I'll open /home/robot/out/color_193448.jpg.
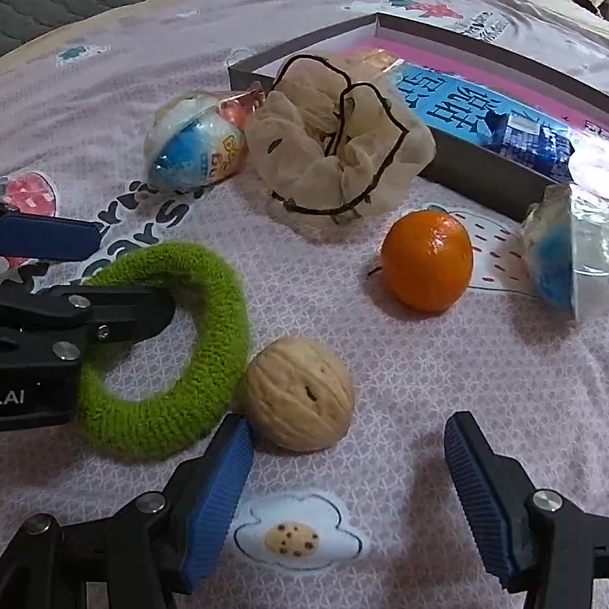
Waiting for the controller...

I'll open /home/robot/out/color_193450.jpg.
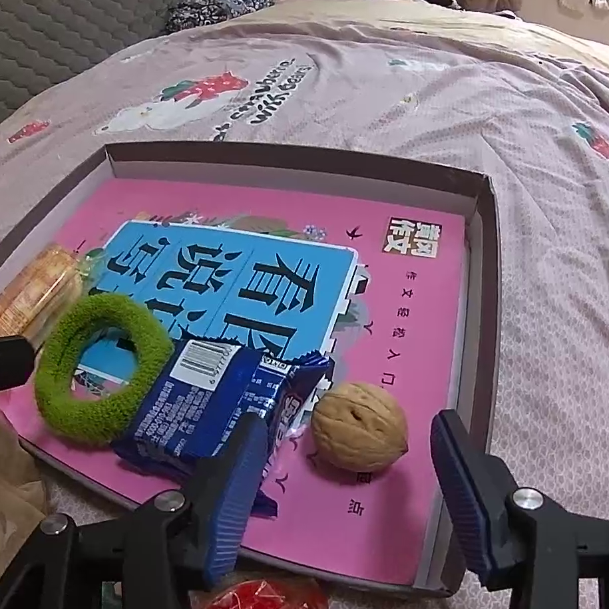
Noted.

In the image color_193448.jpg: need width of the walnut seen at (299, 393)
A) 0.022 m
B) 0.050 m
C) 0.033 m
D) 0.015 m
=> C
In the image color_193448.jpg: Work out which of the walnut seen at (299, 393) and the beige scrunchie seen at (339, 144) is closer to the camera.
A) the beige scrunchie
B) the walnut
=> B
